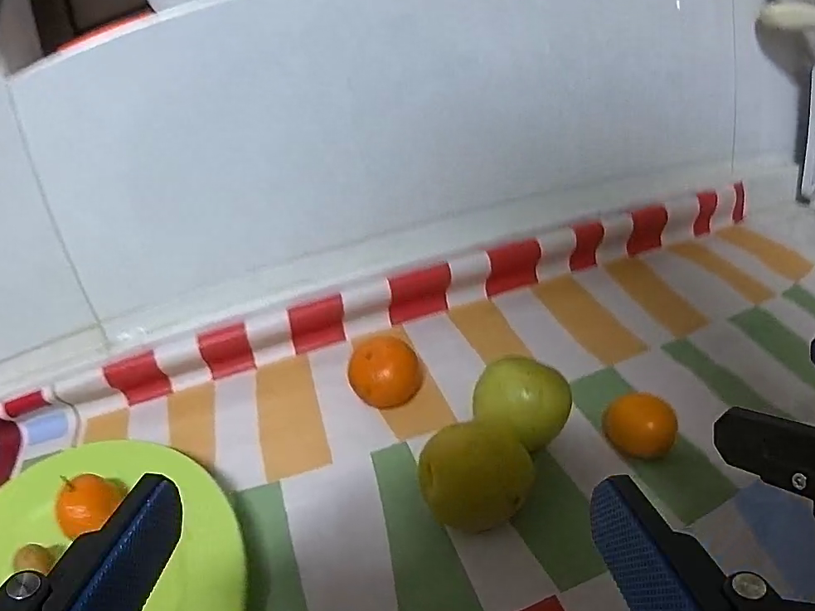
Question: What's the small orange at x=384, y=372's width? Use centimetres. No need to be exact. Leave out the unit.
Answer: 4

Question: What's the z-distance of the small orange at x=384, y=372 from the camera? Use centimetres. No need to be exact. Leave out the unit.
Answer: 28

